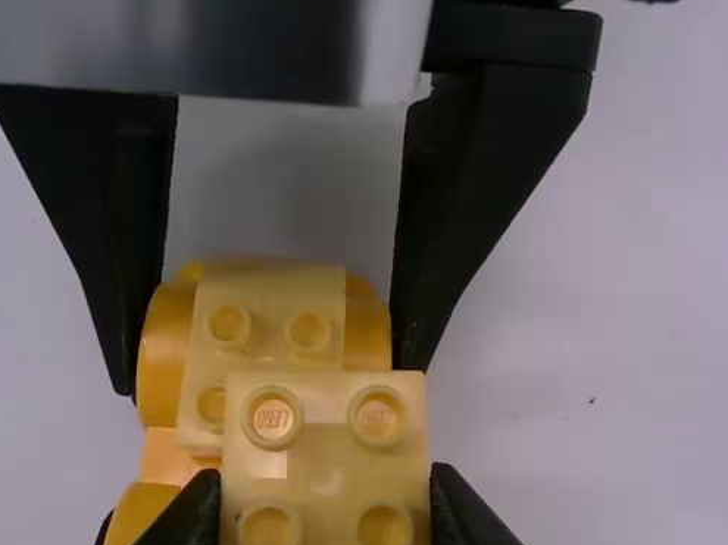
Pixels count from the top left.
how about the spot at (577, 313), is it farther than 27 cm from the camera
no

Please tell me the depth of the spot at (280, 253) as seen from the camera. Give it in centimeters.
It's roughly 16.6 cm from the lens.

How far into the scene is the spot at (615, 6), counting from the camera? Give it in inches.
About 8.9 in from the camera.

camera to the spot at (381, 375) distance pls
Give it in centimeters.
It's roughly 9.2 cm from the lens.

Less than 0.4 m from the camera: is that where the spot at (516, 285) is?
yes

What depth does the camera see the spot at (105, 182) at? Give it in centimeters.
10.1 cm.

